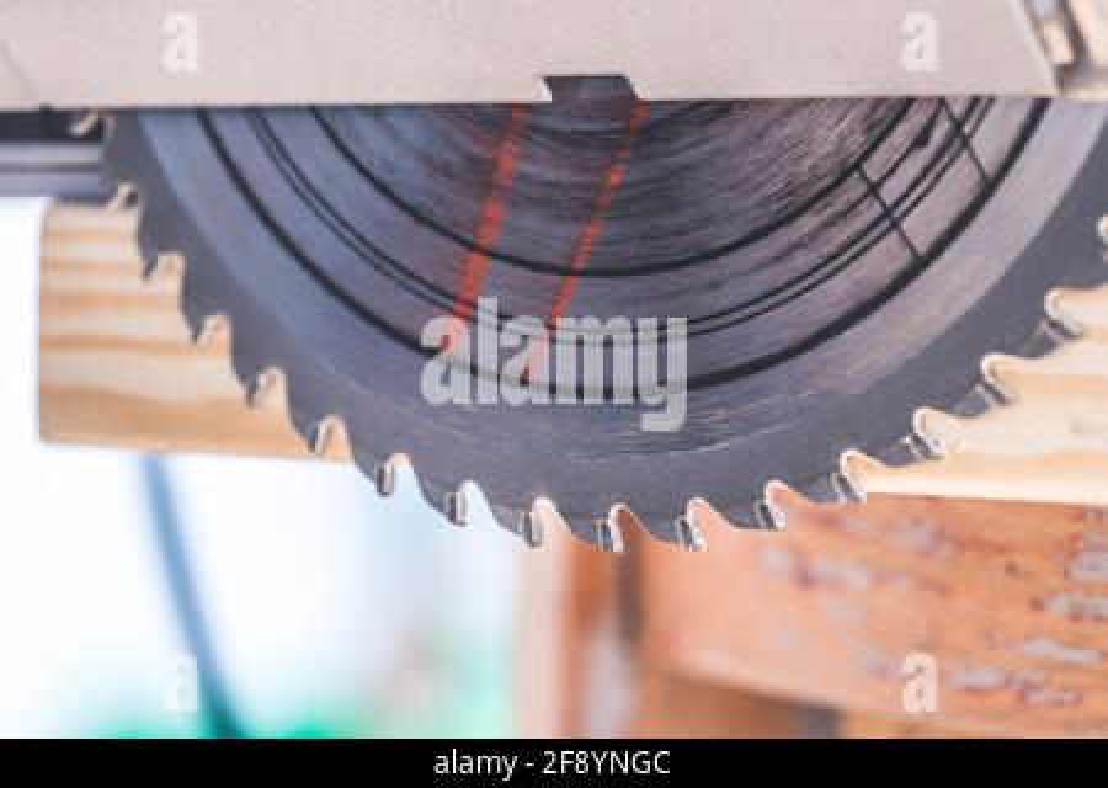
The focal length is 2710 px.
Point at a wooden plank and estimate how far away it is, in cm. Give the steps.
Location: (136, 353)
Endpoints: (43, 237), (286, 456)
Size in pixels = sqrt((286 - 43)^2 + (456 - 237)^2) = 327 px
Physical size: about 8.0 cm
Distance = focal length * physical size / size in pixels = 2710 * 8.0 / 327 = 66.3 cm
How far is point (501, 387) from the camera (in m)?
0.59
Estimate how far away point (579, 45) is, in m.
0.56
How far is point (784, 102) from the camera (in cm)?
55.8
